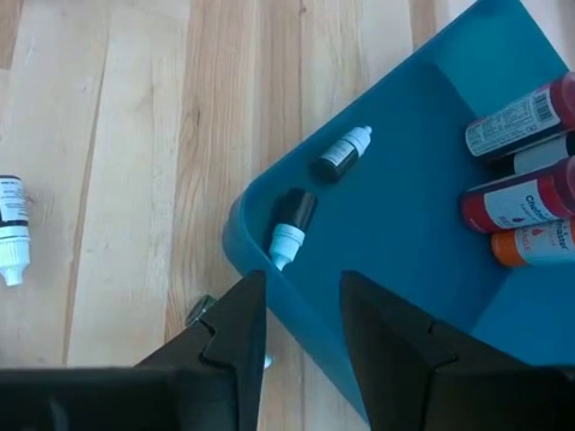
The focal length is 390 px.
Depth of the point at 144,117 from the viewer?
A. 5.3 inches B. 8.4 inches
B

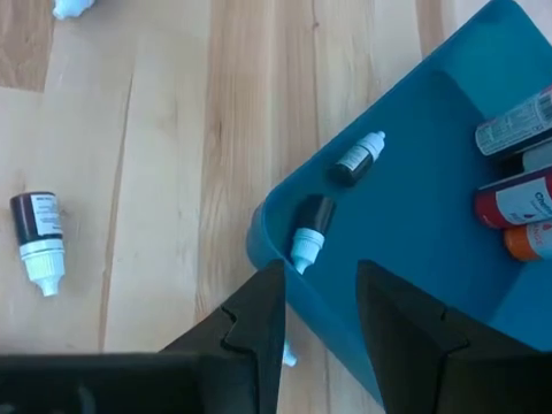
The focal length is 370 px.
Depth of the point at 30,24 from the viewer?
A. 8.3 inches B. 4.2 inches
A

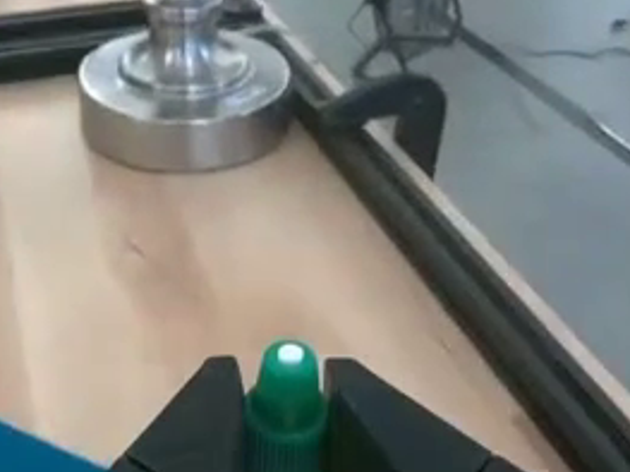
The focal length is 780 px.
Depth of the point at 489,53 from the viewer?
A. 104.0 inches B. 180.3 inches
A

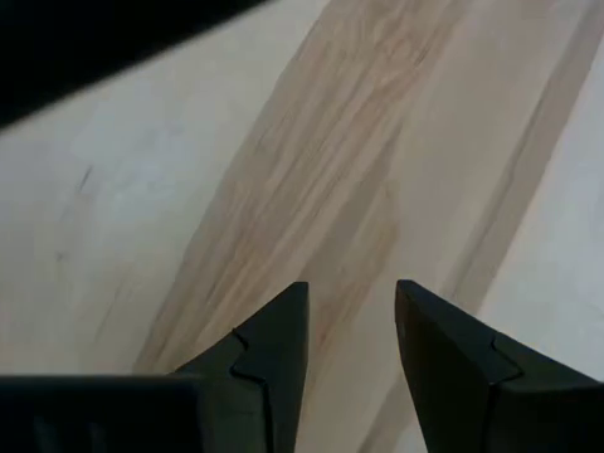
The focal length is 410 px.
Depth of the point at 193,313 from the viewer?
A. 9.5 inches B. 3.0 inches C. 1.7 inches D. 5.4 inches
D

